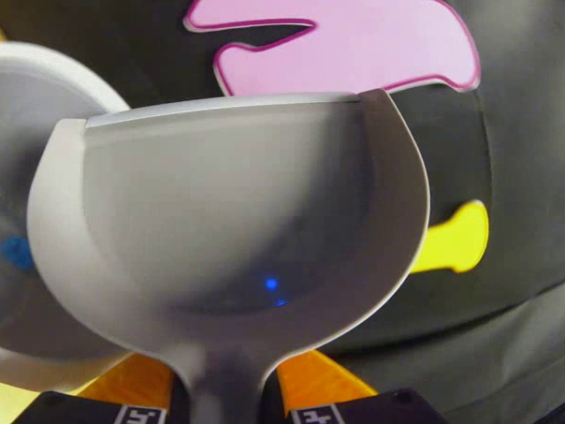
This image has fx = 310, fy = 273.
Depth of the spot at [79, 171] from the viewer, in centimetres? Maybe 13.6 cm.
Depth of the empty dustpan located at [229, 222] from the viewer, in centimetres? Maybe 14.7 cm.
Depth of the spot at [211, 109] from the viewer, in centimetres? Maybe 14.7 cm.
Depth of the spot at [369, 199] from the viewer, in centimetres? Maybe 15.9 cm.
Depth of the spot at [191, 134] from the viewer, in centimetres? Maybe 14.8 cm.
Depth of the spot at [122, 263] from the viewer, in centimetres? Maybe 13.6 cm.
